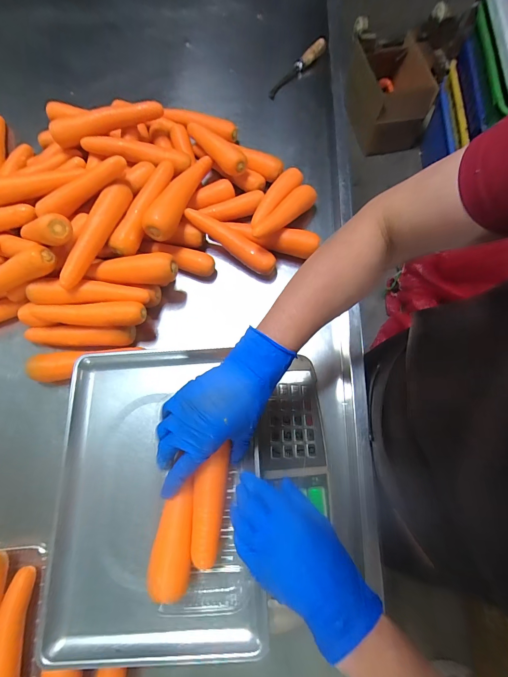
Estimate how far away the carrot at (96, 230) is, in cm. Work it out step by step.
Opposite edges: (125, 184), (60, 285)
Physical size parallel to the image plane ≈ 20.1 cm
Apparent size = √((125 − 60)² + (285 − 184)²) = 120 px
Focal length ≈ 320 px
Distance = focal length × physical size / apparent size = 320 × 20.1 / 120 = 53.6 cm
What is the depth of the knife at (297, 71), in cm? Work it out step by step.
Opposite edges: (269, 97), (326, 40)
Physical size parallel to the image plane ≈ 21.6 cm
Apparent size = √((326 − 269)² + (97 − 40)²) = 81 px
Distance = focal length × physical size / apparent size = 320 × 21.6 / 81 = 85.3 cm
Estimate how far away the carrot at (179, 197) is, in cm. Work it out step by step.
Opposite edges: (205, 155), (157, 241)
Physical size parallel to the image plane ≈ 18.0 cm
Apparent size = √((205 − 157)² + (241 − 155)²) = 98 px
Distance = focal length × physical size / apparent size = 320 × 18.0 / 98 = 58.8 cm
